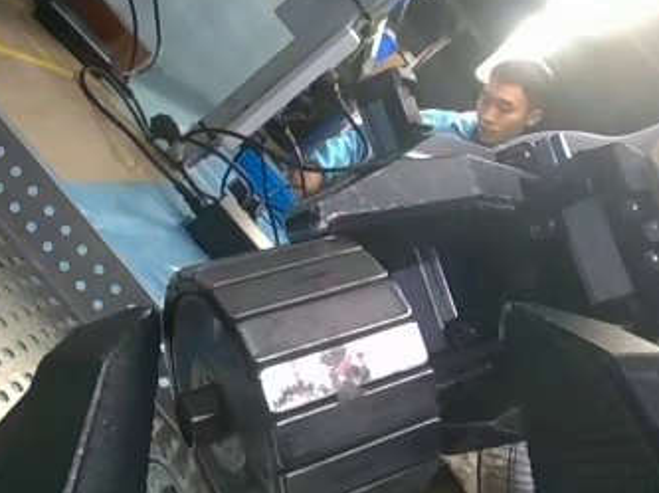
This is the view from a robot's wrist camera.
Report the point-to-point distance between point (529, 428) and point (115, 280). Measure in inches.
13.8

distance camera point (115, 280)
Measure in inches.
16.7

Report the depth value at point (561, 183). Measure in inches.
7.8

